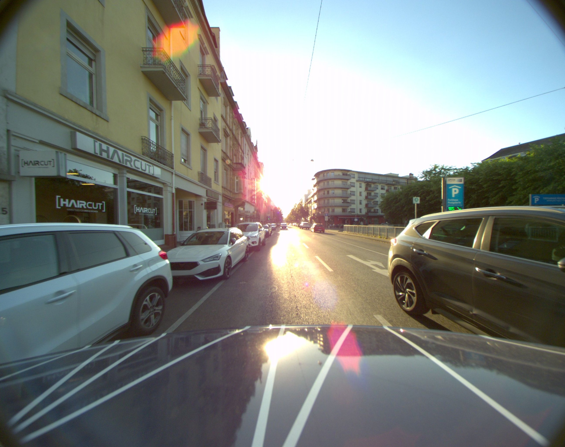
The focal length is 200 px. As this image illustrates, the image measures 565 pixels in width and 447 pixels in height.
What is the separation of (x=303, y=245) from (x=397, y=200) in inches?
1032

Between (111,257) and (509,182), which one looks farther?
(509,182)

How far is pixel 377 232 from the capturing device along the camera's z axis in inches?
757

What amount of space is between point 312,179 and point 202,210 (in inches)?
2562

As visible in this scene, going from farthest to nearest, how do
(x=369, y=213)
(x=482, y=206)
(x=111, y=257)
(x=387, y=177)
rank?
(x=387, y=177), (x=369, y=213), (x=482, y=206), (x=111, y=257)

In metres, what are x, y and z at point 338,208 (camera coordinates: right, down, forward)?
(17.17, -5.28, 62.13)

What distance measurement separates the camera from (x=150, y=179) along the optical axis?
9.50 meters

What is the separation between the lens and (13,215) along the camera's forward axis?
4743 millimetres

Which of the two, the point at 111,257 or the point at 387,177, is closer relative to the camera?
the point at 111,257

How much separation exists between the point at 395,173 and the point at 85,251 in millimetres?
90847

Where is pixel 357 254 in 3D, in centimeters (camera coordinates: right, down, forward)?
(376, 147, 1006)

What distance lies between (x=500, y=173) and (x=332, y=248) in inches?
720

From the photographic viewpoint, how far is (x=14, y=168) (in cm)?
467

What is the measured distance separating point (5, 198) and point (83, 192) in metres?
8.45

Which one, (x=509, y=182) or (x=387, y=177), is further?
(x=387, y=177)

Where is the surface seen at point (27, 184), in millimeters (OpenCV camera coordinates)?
(-6410, -1031, 4959)

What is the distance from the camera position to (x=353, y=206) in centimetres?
6439

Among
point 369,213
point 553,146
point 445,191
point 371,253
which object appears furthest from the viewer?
point 369,213

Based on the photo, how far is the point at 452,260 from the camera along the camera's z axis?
97.7 inches

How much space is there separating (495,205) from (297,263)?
75.0ft

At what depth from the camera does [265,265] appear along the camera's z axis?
7.91 meters

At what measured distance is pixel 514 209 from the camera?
17.2 meters

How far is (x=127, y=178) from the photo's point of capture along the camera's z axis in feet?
27.5
